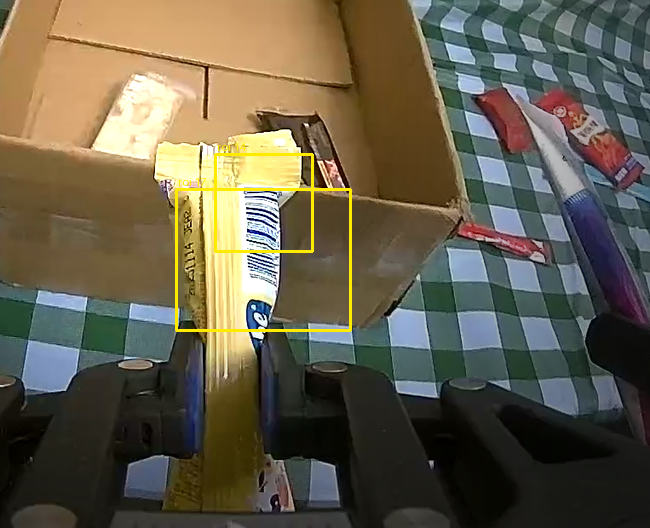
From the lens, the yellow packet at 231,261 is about 5.7 inches away.
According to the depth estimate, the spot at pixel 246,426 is 5.2 inches from the camera.
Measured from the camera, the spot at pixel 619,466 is 2.8 inches away.
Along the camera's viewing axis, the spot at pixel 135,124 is 15.6 inches out.
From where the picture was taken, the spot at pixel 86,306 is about 14.9 inches away.
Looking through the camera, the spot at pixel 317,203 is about 12.9 inches away.
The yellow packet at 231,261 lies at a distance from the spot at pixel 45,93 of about 13.7 inches.
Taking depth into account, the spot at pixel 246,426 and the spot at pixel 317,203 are 8.1 inches apart.
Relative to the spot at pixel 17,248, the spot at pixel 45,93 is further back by 3.3 inches.
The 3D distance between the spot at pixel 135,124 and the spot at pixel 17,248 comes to 4.6 inches.
